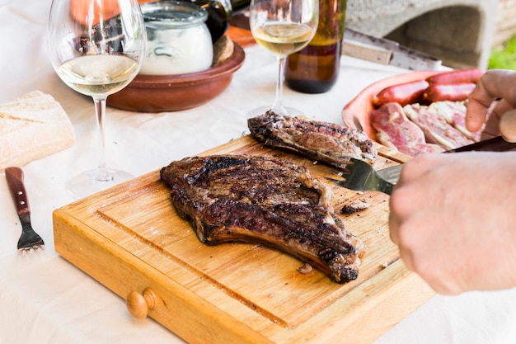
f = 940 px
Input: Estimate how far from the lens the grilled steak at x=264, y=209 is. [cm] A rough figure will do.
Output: 101 centimeters.
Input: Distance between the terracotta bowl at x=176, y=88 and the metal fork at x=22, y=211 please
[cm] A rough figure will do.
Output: 34 centimeters.
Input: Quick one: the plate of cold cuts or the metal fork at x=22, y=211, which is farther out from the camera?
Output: The plate of cold cuts.
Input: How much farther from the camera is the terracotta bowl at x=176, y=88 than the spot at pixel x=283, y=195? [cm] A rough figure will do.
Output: 32 centimeters.
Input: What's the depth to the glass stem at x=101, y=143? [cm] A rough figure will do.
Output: 118 centimeters.
